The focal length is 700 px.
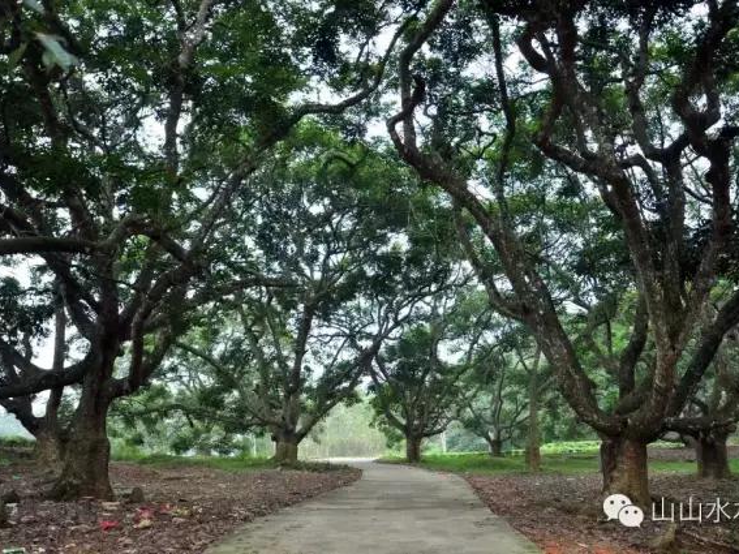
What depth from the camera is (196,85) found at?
38.2ft

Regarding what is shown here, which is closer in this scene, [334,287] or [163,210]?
[163,210]

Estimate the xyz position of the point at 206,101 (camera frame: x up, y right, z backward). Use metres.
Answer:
(3.00, -2.78, -11.89)

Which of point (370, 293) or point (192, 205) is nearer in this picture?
point (192, 205)

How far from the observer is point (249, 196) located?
19668 mm

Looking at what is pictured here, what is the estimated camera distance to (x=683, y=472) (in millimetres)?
22151

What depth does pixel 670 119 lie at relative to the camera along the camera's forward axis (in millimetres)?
15874

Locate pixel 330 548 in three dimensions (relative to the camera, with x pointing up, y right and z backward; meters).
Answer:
(-3.03, -0.44, -7.78)

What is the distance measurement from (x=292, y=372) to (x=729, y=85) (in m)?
16.9

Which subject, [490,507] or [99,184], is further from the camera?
[490,507]

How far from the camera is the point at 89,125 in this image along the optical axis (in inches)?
527

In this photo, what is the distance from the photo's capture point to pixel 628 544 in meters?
8.54

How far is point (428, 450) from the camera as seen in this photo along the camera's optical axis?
78695 mm

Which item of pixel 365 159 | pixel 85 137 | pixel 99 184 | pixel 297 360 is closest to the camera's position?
pixel 99 184

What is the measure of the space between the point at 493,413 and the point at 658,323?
30.2 metres

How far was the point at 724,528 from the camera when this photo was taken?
9.89 metres

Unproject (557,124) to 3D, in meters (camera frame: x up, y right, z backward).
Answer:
(3.10, 3.81, -14.14)

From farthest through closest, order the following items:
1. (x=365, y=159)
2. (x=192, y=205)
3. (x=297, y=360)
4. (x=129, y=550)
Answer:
(x=297, y=360), (x=365, y=159), (x=192, y=205), (x=129, y=550)

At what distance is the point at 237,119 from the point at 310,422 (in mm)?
15000

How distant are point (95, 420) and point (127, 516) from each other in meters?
2.69

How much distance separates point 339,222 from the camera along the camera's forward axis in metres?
23.5

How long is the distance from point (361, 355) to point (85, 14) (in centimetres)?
1784

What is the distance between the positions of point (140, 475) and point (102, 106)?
442 inches
